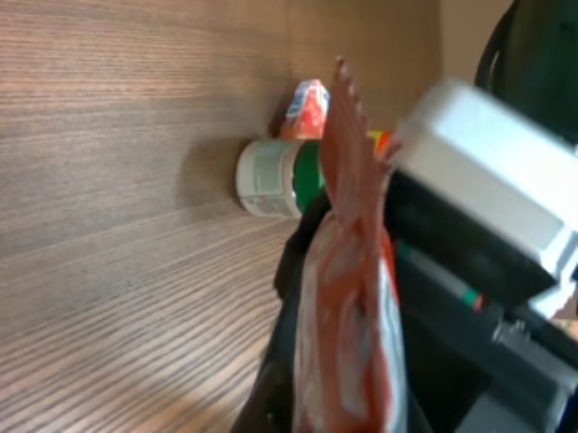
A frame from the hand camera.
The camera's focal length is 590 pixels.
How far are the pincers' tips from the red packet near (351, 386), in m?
Looks like 0.025 m.
